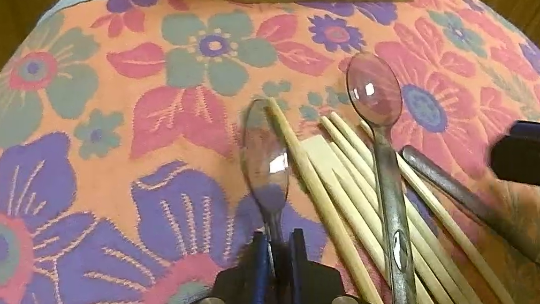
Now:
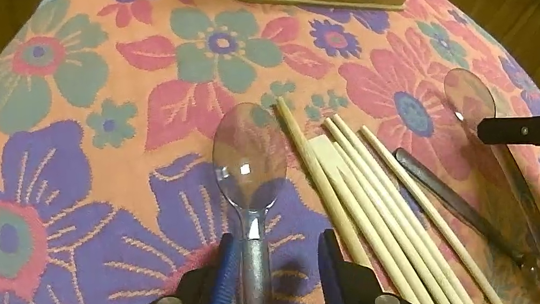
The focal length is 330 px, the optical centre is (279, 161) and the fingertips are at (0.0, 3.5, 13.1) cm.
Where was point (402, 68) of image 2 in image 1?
[411, 60]
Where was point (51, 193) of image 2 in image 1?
[38, 204]
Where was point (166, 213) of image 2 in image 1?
[147, 222]
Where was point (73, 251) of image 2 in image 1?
[56, 260]
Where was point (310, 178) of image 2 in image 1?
[301, 181]
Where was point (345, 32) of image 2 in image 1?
[348, 26]
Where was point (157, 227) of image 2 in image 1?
[137, 237]
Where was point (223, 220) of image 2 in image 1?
[206, 229]
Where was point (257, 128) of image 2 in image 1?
[247, 132]
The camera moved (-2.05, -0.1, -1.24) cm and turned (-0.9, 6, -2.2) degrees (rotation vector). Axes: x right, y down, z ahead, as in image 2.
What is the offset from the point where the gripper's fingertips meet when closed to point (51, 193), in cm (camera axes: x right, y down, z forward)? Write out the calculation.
Match in image 1: (38, 204)
Lens distortion: too large to triangulate
Depth by eye ≈ 12.0 cm
Right of the camera ≈ -10.1 cm
Down from the camera ≈ 1.4 cm
From the fingertips = (right, down, depth) - fingertips = (-10.1, 1.4, 12.0) - (0.0, 3.5, 13.1) = (-10.1, -2.1, -1.1) cm
If I closed now, would that point be between the fingertips? no
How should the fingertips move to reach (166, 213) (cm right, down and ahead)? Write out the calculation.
Match in image 1: (147, 222)
Lens distortion: small
Corrected for the turn = (147, 222) rotated by (0.9, -6, 2.2) degrees = (103, 214)
Disparity in x = 103 - 166 = -63 px
Pixels from centre = 103 - 279 = -176 px
Depth = (focal length · move right - pixels from centre · move ahead) / disparity = (330 · (-2.05) - (-176) · (-1.24)) / (-63) = (-676.5 - 218.24) / (-63) = -894.74 / (-63) = 14.2 cm
Right of the camera ≈ -5.1 cm
Down from the camera ≈ 2.3 cm
From the fingertips = (right, down, depth) - fingertips = (-5.1, 2.3, 14.2) - (0.0, 3.5, 13.1) = (-5.1, -1.2, 1.1) cm
If I closed now, would that point be between the fingertips? no
